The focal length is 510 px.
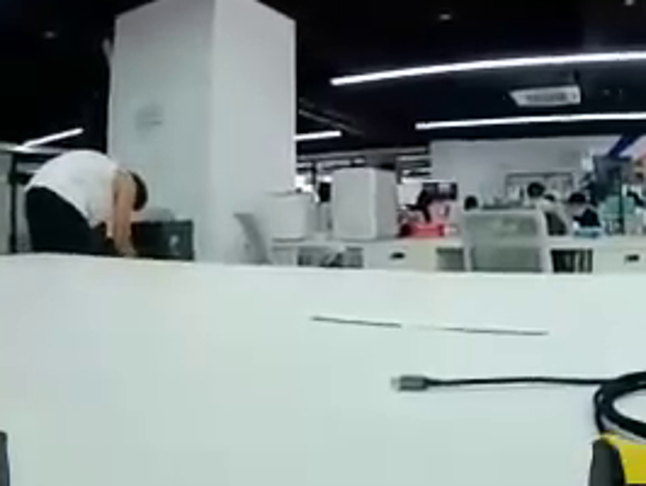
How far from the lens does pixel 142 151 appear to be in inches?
139.94

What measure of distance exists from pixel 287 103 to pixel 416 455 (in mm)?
4020

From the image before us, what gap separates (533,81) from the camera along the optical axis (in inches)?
202.49

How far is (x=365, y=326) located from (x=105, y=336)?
0.308 meters

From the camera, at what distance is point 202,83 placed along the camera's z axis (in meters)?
3.333

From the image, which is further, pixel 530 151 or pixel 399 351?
pixel 530 151

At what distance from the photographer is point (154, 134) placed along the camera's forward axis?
3506 millimetres

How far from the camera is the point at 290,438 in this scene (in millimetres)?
292

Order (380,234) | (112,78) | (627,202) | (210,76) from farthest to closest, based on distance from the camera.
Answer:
(627,202)
(112,78)
(210,76)
(380,234)

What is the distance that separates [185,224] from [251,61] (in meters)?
1.347

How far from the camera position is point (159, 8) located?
3493 mm

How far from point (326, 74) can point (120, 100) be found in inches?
97.87

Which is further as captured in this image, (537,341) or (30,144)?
(30,144)

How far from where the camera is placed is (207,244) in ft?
10.992

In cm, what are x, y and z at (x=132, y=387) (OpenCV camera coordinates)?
(-14.9, 11.5, 37.3)

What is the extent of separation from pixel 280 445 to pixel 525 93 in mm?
5742

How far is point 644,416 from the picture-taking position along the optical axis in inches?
10.92

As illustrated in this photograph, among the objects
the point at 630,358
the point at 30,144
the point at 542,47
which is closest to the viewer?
the point at 630,358

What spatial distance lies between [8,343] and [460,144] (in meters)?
5.791

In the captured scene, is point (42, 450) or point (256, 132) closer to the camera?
point (42, 450)

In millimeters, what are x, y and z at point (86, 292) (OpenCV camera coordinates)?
(-432, 95, 866)

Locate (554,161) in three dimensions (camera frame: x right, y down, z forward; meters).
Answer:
(2.660, -0.904, 5.386)

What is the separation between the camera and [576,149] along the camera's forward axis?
530.2 cm
